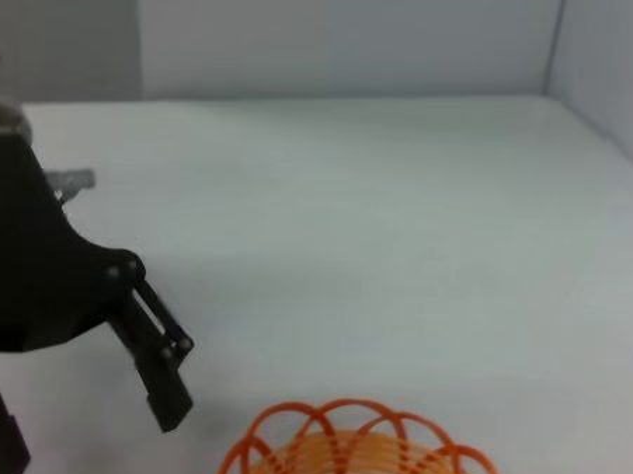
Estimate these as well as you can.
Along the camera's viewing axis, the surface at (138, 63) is 0.792m out.
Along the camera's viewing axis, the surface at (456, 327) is 0.498m out.
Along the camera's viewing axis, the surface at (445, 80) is 0.836m out.
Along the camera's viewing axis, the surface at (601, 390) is 0.455m out.
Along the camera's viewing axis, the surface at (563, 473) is 0.401m out.
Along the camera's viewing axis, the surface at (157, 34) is 0.769m out.
